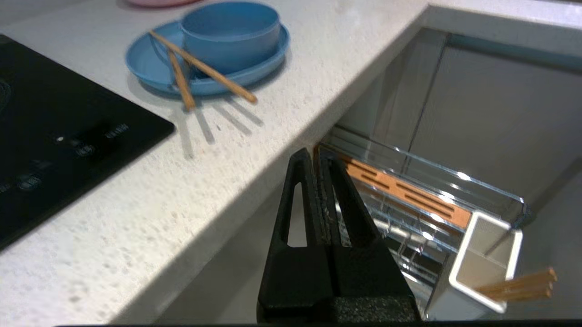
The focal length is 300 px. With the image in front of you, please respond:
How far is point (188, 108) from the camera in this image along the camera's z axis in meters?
0.294

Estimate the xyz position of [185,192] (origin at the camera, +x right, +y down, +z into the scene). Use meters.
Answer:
(-0.080, 0.019, 0.227)

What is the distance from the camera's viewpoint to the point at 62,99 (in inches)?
12.17

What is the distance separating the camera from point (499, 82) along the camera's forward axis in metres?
0.516

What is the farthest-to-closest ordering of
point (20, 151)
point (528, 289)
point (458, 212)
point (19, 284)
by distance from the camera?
point (458, 212) > point (528, 289) > point (20, 151) > point (19, 284)

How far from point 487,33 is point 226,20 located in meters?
0.412

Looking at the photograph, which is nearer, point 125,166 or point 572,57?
point 125,166

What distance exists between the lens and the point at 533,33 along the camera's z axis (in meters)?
0.434

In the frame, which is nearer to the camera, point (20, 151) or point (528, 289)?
point (20, 151)

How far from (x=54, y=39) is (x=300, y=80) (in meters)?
0.369

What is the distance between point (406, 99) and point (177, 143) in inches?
21.00

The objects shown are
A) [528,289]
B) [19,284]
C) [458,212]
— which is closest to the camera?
[19,284]

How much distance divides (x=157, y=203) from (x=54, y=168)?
0.104 m

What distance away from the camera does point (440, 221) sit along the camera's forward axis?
524 mm

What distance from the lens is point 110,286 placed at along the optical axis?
0.590 feet

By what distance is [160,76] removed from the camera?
330 millimetres

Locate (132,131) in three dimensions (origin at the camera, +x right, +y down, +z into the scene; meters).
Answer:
(-0.145, -0.034, 0.273)

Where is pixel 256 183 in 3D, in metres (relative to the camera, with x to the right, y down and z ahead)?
(-0.027, 0.013, 0.242)

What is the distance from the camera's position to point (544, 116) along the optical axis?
51.1 cm

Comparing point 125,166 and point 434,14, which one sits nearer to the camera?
point 125,166

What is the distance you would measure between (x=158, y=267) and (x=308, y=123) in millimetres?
173

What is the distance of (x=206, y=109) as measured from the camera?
29.5cm

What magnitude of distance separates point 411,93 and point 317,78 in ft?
1.255
